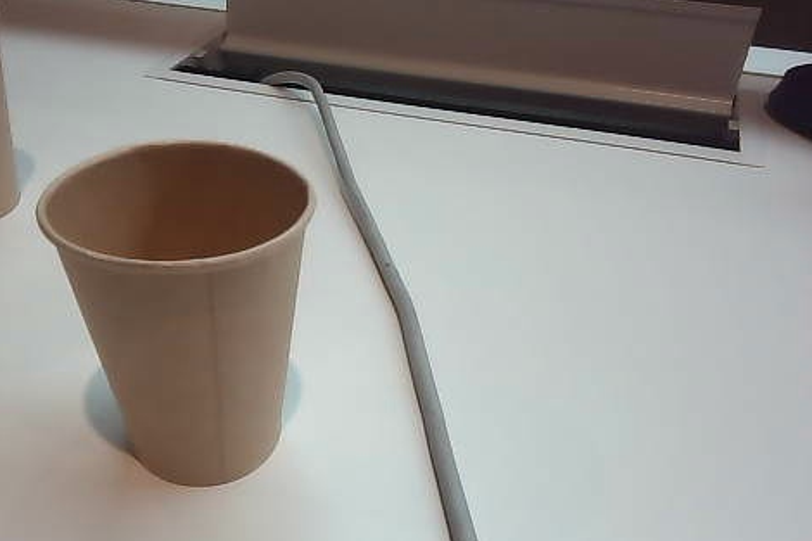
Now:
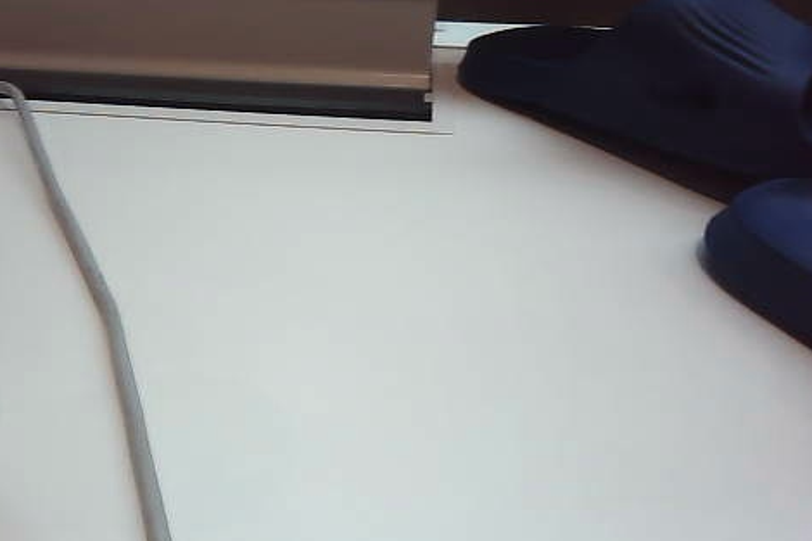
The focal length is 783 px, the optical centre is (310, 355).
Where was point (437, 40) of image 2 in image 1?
[747, 66]
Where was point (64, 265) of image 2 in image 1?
[358, 257]
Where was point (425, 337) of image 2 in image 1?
[744, 385]
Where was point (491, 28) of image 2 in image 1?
[810, 58]
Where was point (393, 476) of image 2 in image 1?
[713, 530]
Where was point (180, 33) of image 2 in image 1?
[469, 38]
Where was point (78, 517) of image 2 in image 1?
[381, 507]
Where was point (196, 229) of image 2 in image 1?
[485, 236]
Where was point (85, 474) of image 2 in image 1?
[386, 466]
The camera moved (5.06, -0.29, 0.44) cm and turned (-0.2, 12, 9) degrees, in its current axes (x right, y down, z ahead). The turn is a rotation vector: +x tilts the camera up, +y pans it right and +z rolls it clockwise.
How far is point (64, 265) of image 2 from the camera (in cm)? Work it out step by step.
Match in image 1: (358, 257)
Lens distortion: small
Without the rotation = (358, 257) rotated by (0.2, -12, -9) degrees = (177, 260)
Parallax in x = 177 - 64 = 113 px
Pixels from centre = 177 - 310 = -133 px
Depth = (focal length * move right - pixels from centre * move ahead) / parallax = (783 * 5.06 - (-133) * 0.44) / 113 = (3961.98 - (-58.52)) / 113 = 4020.5 / 113 = 35.6 cm
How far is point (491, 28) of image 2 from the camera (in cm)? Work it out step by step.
Match in image 1: (810, 58)
Lens distortion: small
Without the rotation = (810, 58) rotated by (0.2, -12, -9) degrees = (559, 28)
Parallax in x = 559 - 491 = 68 px
Pixels from centre = 559 - 310 = 249 px
Depth = (focal length * move right - pixels from centre * move ahead) / parallax = (783 * 5.06 - 249 * 0.44) / 68 = (3961.98 - 109.56) / 68 = 3852.42 / 68 = 56.7 cm
